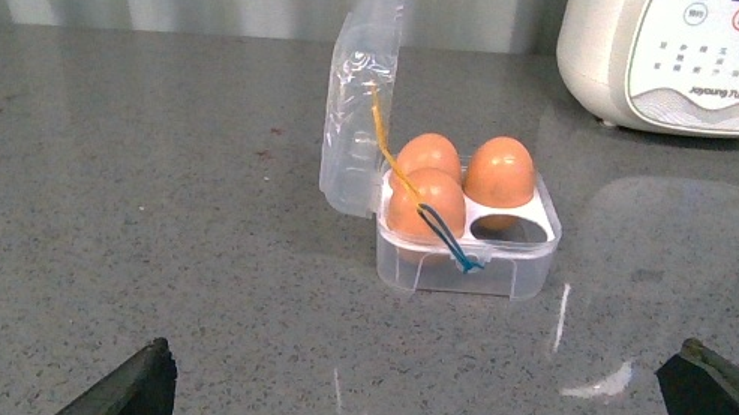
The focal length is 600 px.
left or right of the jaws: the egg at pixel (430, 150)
right

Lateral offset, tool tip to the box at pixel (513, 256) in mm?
right 69

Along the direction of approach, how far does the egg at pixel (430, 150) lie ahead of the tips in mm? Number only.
246

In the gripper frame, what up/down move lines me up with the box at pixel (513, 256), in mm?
down 96

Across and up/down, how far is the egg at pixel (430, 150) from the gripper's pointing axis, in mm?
right 30 / down 61

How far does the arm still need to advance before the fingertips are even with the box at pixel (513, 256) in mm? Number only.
186

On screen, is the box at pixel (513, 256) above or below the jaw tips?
above

